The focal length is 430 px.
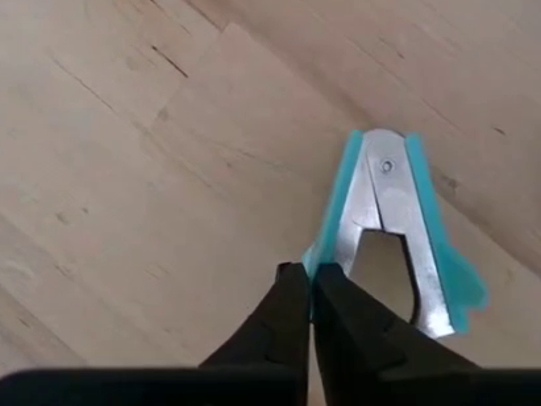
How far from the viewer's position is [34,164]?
13.5 cm

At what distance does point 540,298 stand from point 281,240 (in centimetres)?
7.8

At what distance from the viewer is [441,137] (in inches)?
4.81

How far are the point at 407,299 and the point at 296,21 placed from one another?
88 mm

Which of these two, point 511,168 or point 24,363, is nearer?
point 511,168

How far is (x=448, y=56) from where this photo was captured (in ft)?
0.394

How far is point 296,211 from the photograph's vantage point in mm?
128

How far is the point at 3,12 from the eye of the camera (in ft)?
0.431

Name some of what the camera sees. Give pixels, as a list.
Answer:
- teal-handled stapler remover (395, 228)

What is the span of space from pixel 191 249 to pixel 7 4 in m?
0.094

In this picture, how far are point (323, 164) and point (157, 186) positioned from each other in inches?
2.01

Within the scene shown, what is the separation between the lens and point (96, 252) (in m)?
0.135

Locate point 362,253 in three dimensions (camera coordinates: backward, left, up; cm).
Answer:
(-12.7, -2.8, -1.5)

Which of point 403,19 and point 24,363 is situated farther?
point 24,363

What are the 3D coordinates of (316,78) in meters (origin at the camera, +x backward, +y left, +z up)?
(-0.124, -0.013, 0.036)

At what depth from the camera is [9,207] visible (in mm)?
137

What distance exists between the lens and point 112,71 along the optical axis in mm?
130
